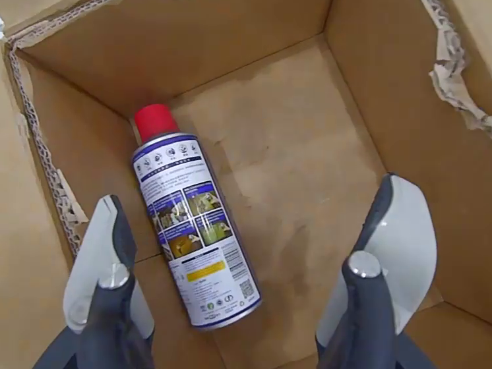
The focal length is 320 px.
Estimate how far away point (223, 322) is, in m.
0.241
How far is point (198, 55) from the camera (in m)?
0.266
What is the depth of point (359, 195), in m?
0.302
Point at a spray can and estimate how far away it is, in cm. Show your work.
Location: (195, 230)
Edge pixels: (146, 107), (232, 323)
Size in the image = sqrt((232 - 146)^2 + (323 - 107)^2) = 232 px
Real size ≈ 19.4 cm
Distance = focal length * real size / size in the image = 320 * 19.4 / 232 = 26.8 cm
